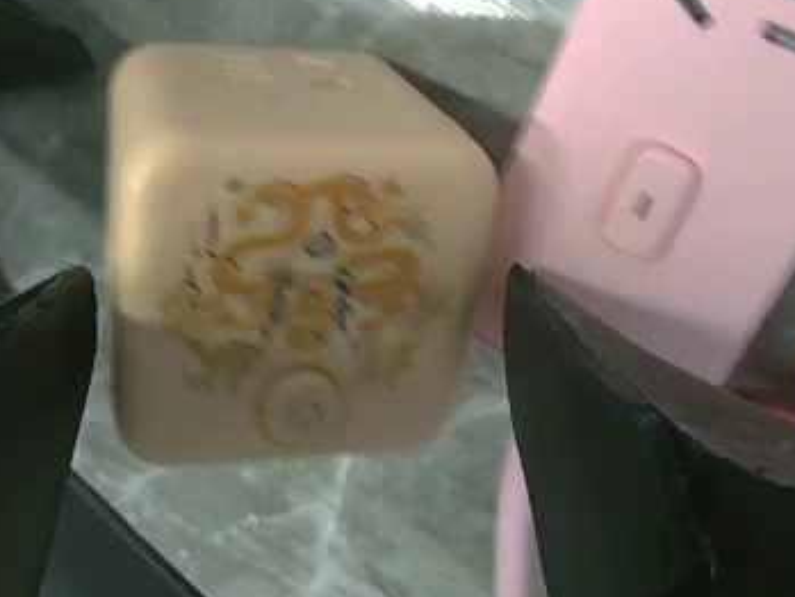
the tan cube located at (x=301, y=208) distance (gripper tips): 1 in
